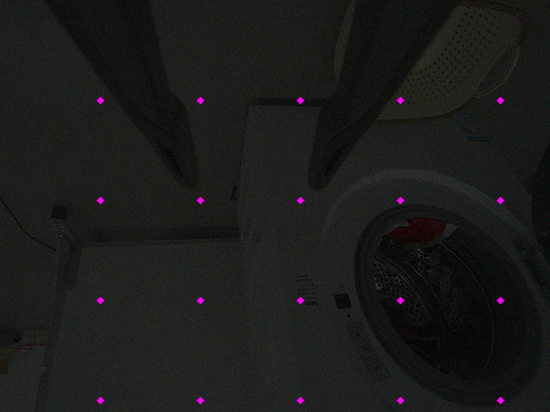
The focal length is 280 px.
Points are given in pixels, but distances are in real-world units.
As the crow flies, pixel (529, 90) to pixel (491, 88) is 357 mm.
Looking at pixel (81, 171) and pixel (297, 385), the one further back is pixel (81, 171).
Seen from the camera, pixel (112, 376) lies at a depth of 800 mm.
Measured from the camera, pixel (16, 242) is 945 mm away.
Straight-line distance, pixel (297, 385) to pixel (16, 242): 1119 mm.
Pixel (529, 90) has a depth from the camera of 685 mm.
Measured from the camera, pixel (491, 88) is 471 mm away.
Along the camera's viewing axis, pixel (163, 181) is 779 mm out.
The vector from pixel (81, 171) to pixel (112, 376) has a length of 584 mm.
